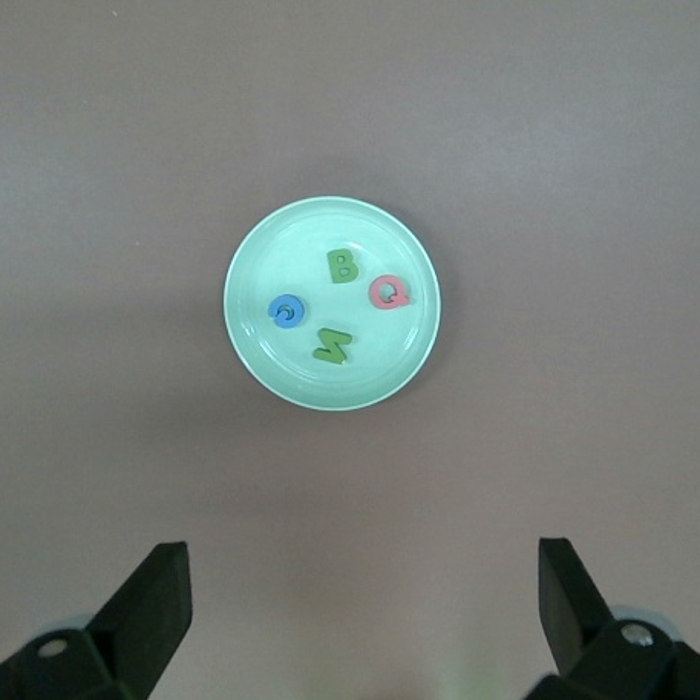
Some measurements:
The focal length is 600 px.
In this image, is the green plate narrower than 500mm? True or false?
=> True.
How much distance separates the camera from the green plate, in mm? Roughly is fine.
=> 563
